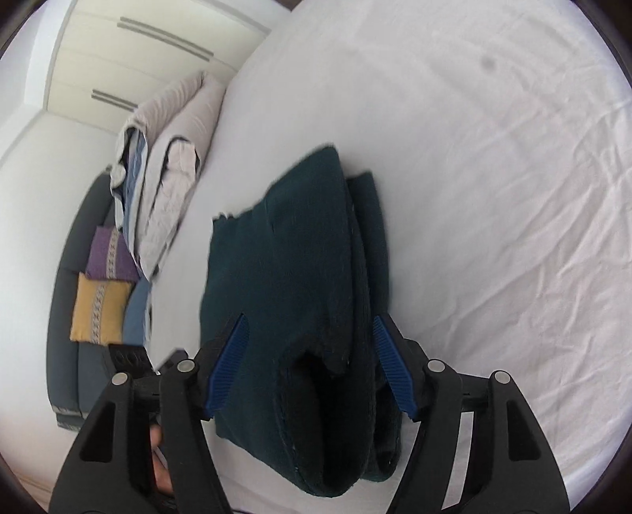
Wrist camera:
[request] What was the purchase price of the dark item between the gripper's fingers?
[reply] The photo does not show its price.
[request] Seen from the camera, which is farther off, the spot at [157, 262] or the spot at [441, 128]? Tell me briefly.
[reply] The spot at [157, 262], it's more distant.
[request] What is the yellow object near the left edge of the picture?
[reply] A cushion
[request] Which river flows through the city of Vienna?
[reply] The Danube
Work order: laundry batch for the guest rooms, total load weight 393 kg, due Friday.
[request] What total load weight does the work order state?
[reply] 393 kg
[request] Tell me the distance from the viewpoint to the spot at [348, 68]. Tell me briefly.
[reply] The depth is 0.232 m.
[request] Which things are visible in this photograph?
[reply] Dark green folded cloth, pale sheet, cushions, folded bedding, black gripper with blue pads
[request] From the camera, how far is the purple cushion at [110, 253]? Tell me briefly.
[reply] 1.089 m.
